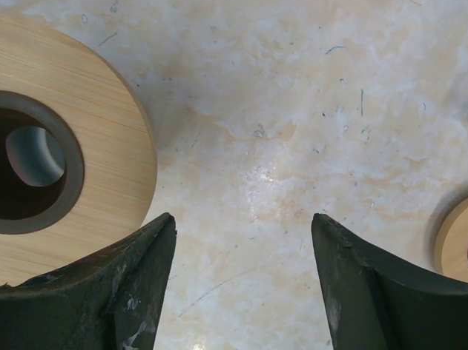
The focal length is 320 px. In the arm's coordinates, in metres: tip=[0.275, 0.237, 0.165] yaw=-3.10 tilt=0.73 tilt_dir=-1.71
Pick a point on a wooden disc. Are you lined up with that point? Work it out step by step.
Wooden disc: at (10, 59)
Where the gripper would land if it went straight down: (223, 171)
Gap right in the picture ≈ -0.093 m
Gap up in the picture ≈ 0.068 m
Picture right, in the arm's axes = (cos(yaw), sin(yaw)) = (cos(-3.10), sin(-3.10)) = (-0.999, -0.042)
Picture up, in the arm's axes = (-sin(yaw), cos(yaw)) = (0.042, -0.999)
Move = gap right × picture right + gap up × picture up = -0.093 × (-0.999, -0.042) + 0.068 × (0.042, -0.999) = (0.096, -0.064) m
Goal = tip + move = (0.275, 0.237) + (0.096, -0.064) = (0.371, 0.173) m
Distance to move = √(0.096² + (-0.064)²) = 0.115 m
Lined up (within 0.02 m)? 0.115 ≥ 0.02, so no
